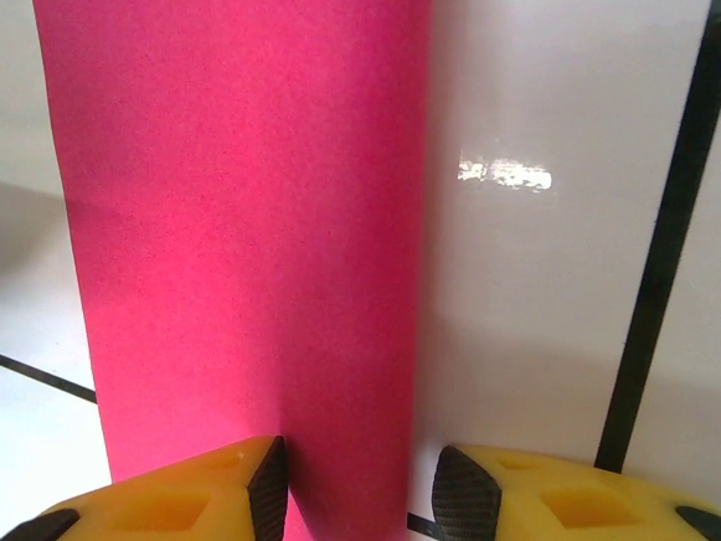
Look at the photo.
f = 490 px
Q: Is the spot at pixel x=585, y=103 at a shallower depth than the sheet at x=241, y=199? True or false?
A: true
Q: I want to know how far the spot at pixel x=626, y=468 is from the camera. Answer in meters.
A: 0.072 meters
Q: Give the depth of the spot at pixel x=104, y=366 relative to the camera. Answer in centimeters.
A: 11.5 centimeters
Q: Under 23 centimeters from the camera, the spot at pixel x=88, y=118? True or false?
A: true
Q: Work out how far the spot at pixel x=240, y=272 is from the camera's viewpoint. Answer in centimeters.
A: 8.6 centimeters
